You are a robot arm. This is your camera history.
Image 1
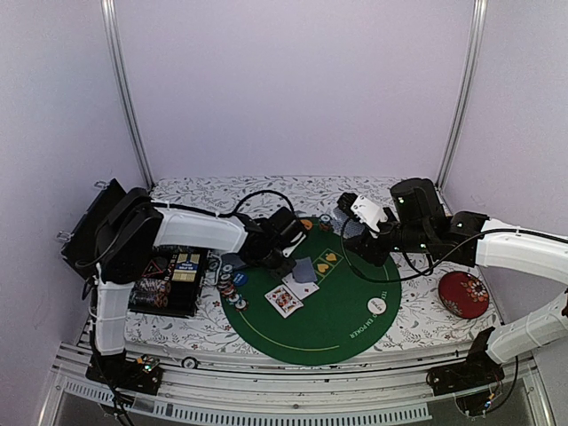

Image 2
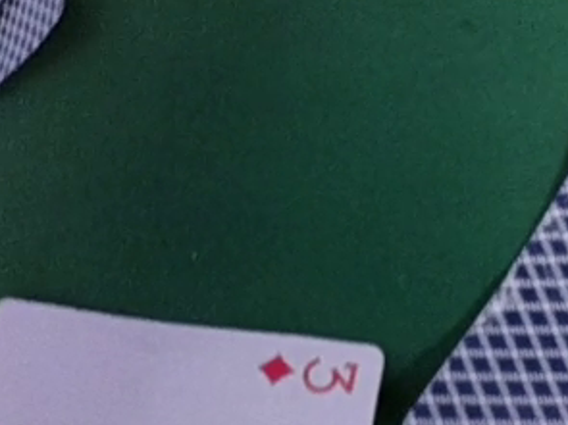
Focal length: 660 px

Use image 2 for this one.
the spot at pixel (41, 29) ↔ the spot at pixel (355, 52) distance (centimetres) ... 7.1
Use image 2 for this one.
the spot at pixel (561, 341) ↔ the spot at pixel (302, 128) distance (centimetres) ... 5.5
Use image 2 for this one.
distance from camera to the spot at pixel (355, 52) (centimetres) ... 11.0
